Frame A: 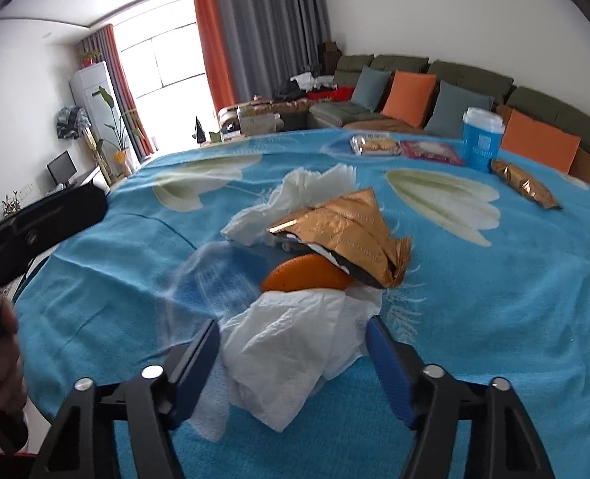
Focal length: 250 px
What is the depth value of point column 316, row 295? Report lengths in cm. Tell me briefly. I'd estimate 12.4 cm.
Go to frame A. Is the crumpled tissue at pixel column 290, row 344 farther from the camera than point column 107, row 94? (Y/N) N
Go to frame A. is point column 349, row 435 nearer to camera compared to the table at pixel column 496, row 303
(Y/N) Y
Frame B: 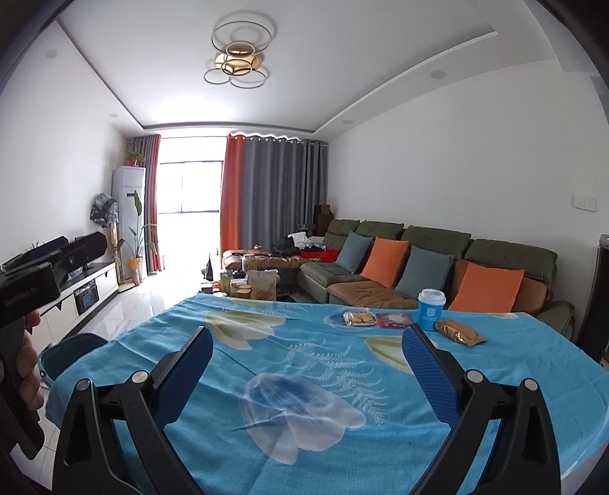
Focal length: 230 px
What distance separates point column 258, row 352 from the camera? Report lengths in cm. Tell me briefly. Estimated at 34.0 cm.
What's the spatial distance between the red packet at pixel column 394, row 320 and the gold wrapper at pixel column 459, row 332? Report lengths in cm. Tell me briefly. I get 14.2 cm.
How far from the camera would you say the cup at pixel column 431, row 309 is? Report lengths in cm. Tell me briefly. Around 40.9 cm.
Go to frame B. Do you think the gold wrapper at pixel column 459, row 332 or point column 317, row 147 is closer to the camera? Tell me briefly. The gold wrapper at pixel column 459, row 332 is in front.
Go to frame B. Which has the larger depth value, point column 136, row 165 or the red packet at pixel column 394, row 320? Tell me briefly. Point column 136, row 165, it's more distant.
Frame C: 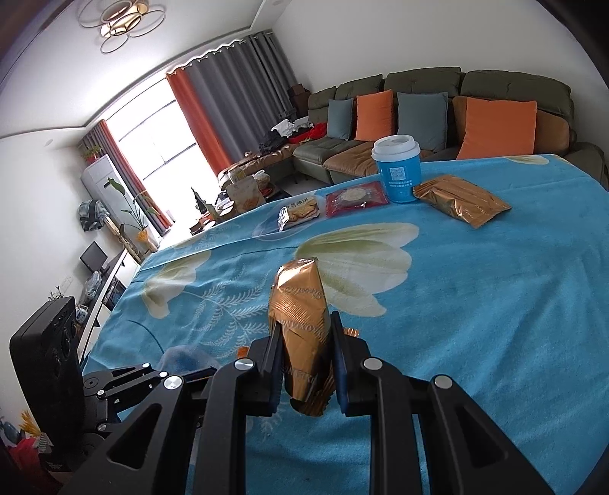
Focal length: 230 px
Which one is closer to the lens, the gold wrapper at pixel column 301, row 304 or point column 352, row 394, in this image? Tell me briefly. Pretty sure it's point column 352, row 394.
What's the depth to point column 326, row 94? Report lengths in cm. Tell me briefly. Somewhere near 213.3 cm.
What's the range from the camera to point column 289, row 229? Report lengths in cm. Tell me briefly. Its depth is about 30.9 cm.
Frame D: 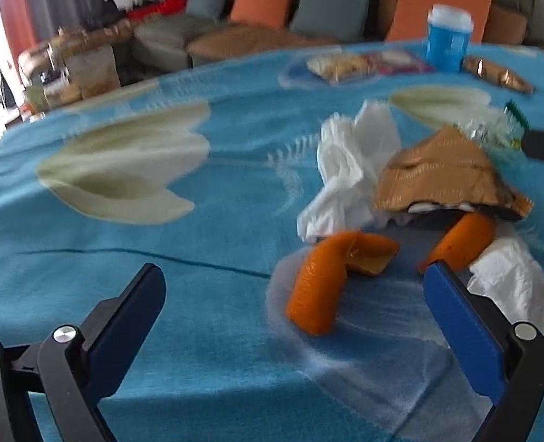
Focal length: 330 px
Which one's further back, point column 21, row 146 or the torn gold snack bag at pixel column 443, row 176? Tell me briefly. Point column 21, row 146 is the more distant one.
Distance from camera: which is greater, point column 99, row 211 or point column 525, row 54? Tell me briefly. That's point column 525, row 54.
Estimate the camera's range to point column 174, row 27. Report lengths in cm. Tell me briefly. It's about 166.1 cm away.
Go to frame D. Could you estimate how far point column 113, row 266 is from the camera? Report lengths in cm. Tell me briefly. Maybe 16.5 cm.
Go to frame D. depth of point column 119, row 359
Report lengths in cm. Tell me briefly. The camera is 7.9 cm from point column 119, row 359.
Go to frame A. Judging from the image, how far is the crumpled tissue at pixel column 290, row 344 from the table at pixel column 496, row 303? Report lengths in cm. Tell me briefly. Best guess: 13.2 cm.
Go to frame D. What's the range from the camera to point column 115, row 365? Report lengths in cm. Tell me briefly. Estimated at 7.7 cm.
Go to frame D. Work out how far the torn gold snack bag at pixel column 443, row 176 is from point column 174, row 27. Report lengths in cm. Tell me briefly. Best guess: 201.0 cm.
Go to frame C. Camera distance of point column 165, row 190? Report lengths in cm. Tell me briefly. Around 329.1 cm.
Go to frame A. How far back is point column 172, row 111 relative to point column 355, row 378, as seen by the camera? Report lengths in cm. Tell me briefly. Around 306.3 cm deeper.
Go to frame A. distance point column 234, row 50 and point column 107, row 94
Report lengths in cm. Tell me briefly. That's roughly 179.8 cm.
